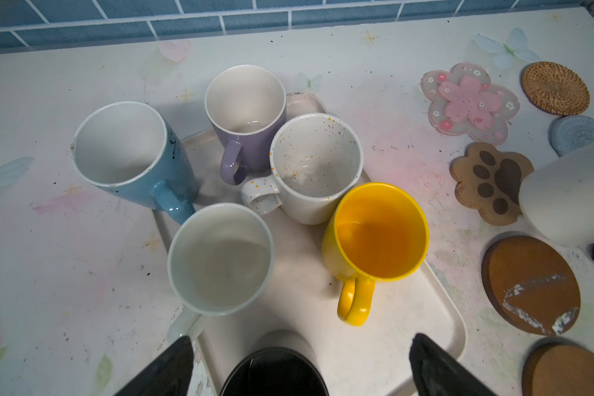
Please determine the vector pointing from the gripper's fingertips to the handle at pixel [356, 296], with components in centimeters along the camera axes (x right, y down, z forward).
(4.6, 1.7, 9.3)
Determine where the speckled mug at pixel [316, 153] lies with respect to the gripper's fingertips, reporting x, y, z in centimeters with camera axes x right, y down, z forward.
(1.9, -11.9, 18.7)
